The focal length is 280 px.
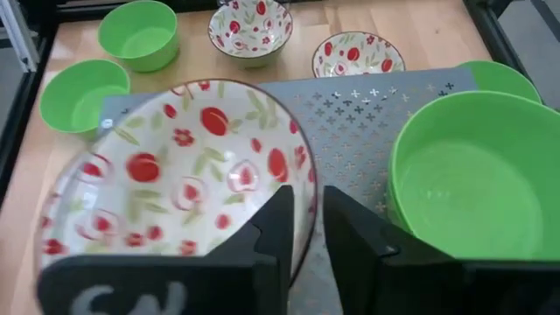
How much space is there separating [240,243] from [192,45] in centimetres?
49.5

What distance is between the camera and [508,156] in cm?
20.3

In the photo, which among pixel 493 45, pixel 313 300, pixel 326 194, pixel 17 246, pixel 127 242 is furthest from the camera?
pixel 493 45

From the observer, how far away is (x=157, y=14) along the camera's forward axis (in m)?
0.476

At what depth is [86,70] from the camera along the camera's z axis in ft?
1.454

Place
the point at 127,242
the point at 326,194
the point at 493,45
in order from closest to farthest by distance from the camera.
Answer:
the point at 326,194, the point at 127,242, the point at 493,45

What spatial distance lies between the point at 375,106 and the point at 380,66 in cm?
20.3

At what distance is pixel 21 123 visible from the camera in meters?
0.458

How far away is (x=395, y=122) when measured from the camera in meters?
0.230

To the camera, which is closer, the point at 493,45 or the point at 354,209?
the point at 354,209

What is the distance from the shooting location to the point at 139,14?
47.9 cm

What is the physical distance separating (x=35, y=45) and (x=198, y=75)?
0.320 meters

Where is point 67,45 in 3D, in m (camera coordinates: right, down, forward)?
(-0.401, -0.214, 0.530)

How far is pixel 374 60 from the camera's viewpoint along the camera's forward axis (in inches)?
16.15

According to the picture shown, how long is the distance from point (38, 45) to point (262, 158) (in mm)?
592

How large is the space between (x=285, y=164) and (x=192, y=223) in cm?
6.3

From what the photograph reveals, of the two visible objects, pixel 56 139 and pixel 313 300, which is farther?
pixel 56 139

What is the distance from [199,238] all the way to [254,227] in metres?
0.095

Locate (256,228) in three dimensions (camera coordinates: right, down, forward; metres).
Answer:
(-0.006, 0.018, 0.072)

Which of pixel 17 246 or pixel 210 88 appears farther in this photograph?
pixel 17 246

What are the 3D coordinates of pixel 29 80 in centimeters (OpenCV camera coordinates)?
(-43.9, -13.6, 49.2)

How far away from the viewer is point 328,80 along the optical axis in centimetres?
24.7

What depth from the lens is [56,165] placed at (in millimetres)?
425
